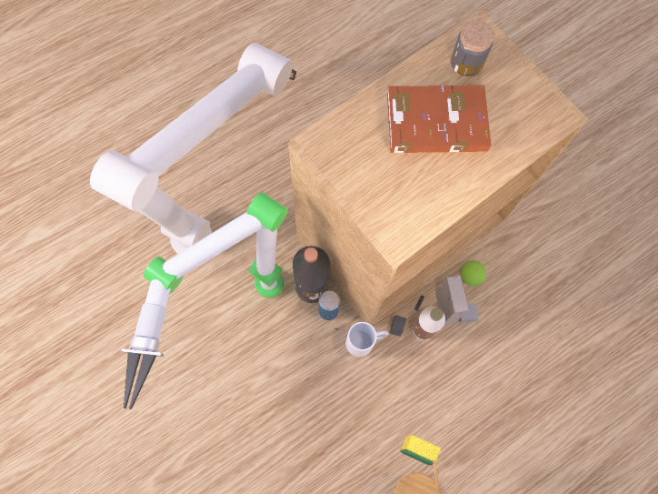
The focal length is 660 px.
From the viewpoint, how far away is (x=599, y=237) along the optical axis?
182.7 cm

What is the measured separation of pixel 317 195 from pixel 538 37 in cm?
111.0

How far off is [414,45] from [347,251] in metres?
0.90

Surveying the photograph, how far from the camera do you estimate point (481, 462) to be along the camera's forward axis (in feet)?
5.40

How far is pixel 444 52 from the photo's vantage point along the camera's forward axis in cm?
131.7

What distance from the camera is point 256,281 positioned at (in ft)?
5.70

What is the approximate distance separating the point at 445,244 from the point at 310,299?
40.9 centimetres

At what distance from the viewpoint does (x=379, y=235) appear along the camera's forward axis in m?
1.20

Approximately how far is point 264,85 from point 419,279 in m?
0.67

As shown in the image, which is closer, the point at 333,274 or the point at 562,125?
the point at 562,125

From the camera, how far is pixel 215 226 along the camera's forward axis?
1815mm

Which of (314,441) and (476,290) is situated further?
(476,290)

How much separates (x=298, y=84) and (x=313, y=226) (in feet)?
1.98

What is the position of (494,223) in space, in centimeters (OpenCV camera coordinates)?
(45.9, -6.5, 182.0)

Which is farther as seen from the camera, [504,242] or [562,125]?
[504,242]

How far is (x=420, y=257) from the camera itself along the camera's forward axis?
1488 mm

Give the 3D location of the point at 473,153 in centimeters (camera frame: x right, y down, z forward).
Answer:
(27.5, -17.9, 125.2)

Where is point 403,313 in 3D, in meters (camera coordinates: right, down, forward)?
(0.197, 0.177, 1.754)

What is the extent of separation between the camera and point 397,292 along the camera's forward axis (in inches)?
69.16

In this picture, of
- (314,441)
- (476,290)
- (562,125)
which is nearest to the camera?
(562,125)

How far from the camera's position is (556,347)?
1.73m

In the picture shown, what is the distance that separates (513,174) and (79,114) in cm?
128.5

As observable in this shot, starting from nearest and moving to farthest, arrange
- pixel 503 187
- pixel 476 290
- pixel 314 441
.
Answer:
pixel 503 187 < pixel 314 441 < pixel 476 290
